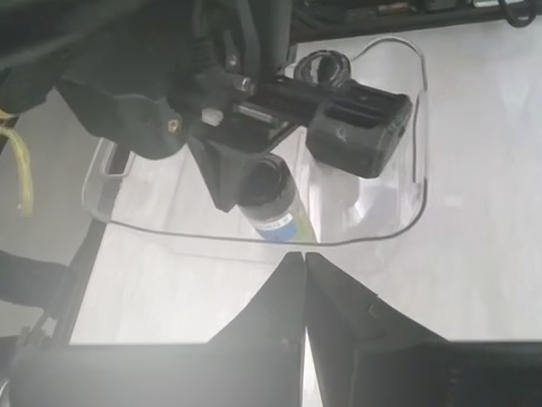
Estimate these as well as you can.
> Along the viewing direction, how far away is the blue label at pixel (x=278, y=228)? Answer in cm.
26.6 centimeters
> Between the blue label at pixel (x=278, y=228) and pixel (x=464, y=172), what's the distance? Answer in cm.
19.1 centimeters
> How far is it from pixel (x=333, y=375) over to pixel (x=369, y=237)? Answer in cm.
26.7 centimeters
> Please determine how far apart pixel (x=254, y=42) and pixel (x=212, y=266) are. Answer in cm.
23.9 centimeters
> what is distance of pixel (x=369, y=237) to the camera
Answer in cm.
32.9 centimeters
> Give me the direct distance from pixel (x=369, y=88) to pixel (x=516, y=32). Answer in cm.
33.5 centimeters
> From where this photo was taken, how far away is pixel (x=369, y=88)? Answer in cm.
17.0 centimeters
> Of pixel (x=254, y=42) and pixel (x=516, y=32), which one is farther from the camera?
pixel (x=516, y=32)
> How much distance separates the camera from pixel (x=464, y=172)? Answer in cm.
33.4 centimeters
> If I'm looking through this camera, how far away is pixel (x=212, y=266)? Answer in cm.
35.6 centimeters
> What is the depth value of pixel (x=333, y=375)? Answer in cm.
7.3 centimeters
